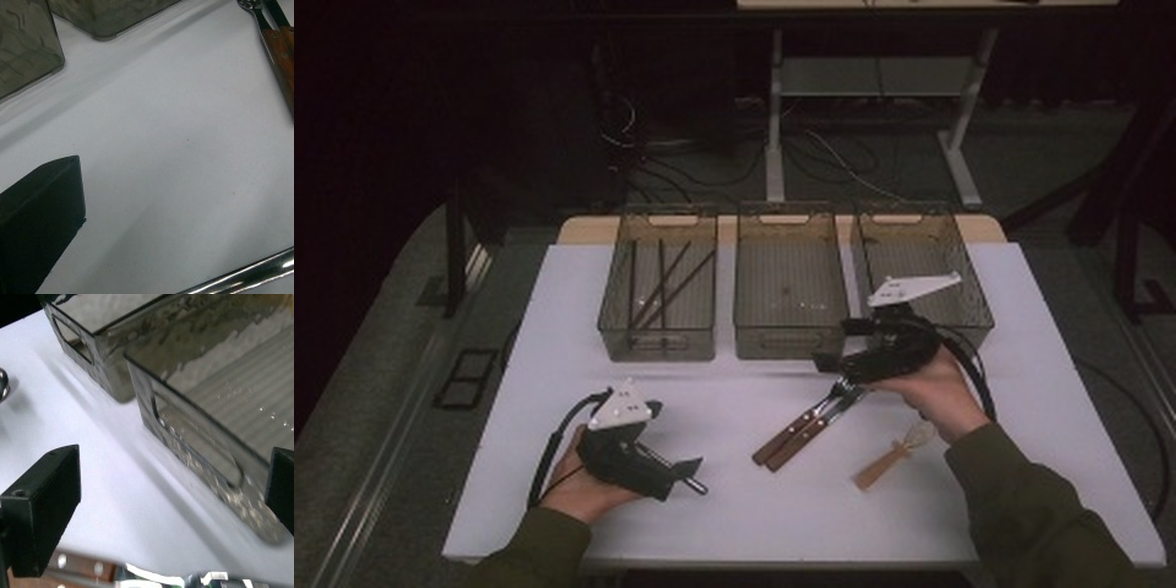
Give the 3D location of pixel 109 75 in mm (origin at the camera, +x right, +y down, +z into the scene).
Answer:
(-24, -48, 181)

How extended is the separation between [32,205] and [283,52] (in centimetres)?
19.0

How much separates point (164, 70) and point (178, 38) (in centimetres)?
4.2

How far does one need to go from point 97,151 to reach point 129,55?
0.279 feet

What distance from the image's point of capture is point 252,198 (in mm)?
125

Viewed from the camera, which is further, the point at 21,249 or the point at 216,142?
the point at 216,142

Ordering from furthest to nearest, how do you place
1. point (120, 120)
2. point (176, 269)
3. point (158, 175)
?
point (120, 120) → point (158, 175) → point (176, 269)

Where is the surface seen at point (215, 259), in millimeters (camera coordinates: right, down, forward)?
(29, 47, 109)

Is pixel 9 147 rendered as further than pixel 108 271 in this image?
Yes

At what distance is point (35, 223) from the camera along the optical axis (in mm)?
71

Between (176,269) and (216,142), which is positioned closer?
(176,269)

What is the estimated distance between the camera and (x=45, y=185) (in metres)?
0.074

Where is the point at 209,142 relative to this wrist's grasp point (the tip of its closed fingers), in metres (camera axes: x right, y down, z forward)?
(0.008, -0.009, 0.036)

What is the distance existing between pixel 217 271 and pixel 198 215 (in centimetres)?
2.5

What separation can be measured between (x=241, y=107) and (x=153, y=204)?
0.281 feet

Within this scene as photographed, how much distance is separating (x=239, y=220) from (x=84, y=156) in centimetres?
8.4

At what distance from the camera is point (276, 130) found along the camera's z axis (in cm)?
15.0

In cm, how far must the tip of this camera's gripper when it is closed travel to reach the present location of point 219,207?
2.7

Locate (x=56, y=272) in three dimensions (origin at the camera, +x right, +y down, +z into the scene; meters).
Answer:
(-0.035, 0.049, 0.110)

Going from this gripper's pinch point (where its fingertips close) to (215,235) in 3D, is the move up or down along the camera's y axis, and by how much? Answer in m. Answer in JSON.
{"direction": "down", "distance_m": 0.033}

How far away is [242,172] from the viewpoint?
134mm

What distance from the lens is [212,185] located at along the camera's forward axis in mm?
130

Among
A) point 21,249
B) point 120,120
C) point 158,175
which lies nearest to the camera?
point 21,249

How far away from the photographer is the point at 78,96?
0.558 ft

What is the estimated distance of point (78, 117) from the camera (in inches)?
6.29

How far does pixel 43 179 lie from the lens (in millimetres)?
77

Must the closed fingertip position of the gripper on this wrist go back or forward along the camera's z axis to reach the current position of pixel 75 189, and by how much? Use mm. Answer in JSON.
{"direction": "back", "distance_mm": 22}
